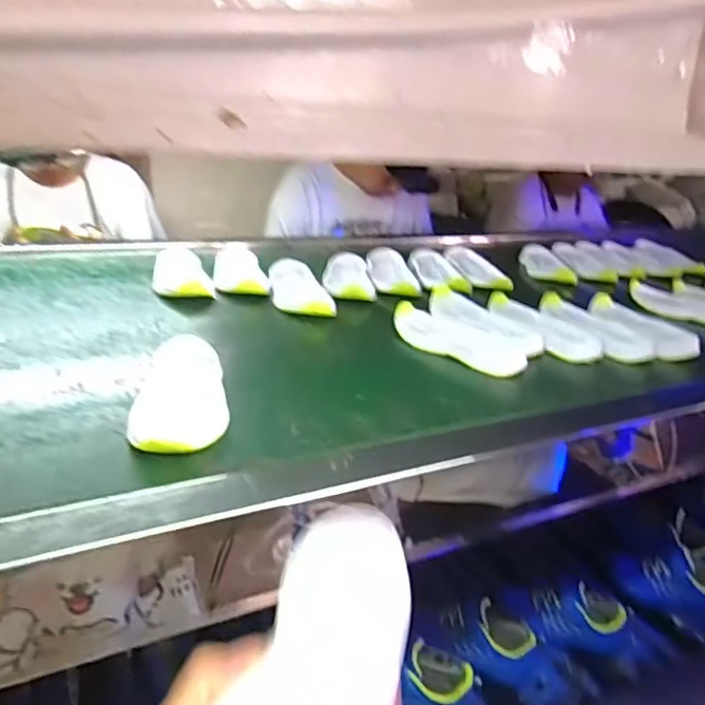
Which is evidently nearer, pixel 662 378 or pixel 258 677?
pixel 258 677

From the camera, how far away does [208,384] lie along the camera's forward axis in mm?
525

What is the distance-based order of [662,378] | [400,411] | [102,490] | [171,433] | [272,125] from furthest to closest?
[662,378] → [400,411] → [171,433] → [102,490] → [272,125]

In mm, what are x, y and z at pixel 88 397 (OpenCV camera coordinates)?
(-224, 38, 506)

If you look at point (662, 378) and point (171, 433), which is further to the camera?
point (662, 378)

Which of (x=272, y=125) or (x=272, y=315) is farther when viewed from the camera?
(x=272, y=315)

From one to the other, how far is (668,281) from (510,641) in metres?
0.675

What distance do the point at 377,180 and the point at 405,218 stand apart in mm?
241

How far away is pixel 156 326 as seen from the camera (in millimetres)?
667

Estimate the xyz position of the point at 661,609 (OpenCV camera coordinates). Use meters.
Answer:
(0.437, 0.364, 0.845)

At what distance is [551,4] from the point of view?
13.4cm

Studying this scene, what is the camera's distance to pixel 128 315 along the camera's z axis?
0.696m

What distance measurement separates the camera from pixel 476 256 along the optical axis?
3.474 feet

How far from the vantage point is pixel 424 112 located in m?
0.133

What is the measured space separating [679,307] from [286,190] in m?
1.105

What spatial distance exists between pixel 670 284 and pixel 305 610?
0.969 metres

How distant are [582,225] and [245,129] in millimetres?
2426

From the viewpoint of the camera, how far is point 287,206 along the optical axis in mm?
1716

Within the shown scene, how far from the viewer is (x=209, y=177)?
1.801 m

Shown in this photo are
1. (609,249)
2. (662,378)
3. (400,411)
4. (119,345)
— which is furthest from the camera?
(609,249)

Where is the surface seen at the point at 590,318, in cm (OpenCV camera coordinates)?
(32.8, -4.7, 82.1)

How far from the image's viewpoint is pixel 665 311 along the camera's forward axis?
95.3 centimetres

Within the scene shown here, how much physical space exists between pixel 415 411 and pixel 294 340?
0.652 feet
